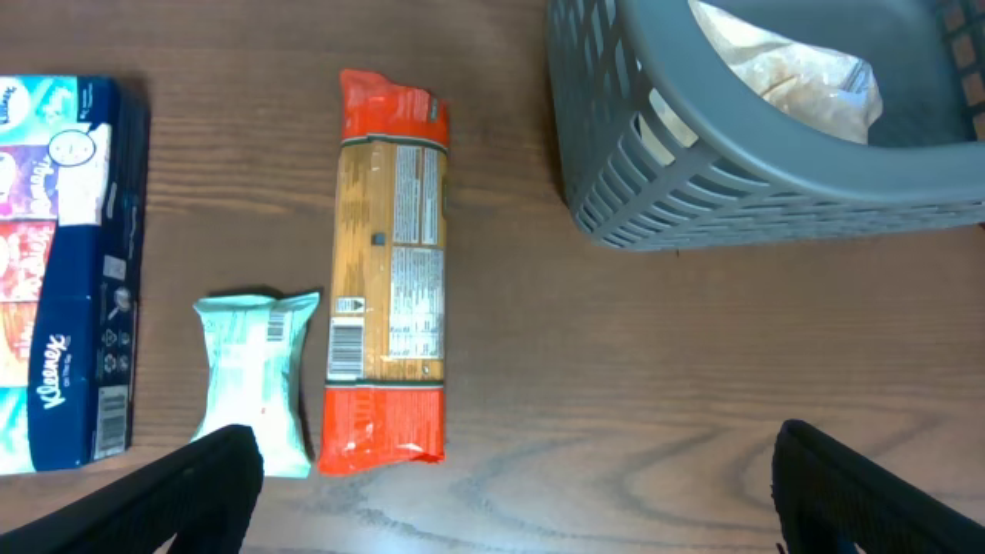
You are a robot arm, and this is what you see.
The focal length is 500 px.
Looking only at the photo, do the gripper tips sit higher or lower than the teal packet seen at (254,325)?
Lower
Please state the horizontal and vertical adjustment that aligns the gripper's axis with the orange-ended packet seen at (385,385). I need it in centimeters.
Left: 7.6 centimeters, down: 14.8 centimeters
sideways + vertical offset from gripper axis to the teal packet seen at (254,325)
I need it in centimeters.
Left: 16.7 centimeters, down: 10.9 centimeters
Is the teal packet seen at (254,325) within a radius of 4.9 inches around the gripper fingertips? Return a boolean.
False
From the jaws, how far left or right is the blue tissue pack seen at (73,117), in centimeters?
Left: 28.8 centimeters
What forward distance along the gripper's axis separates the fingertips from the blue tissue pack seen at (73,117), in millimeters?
279 millimeters
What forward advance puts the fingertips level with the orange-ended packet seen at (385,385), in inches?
8.2 inches
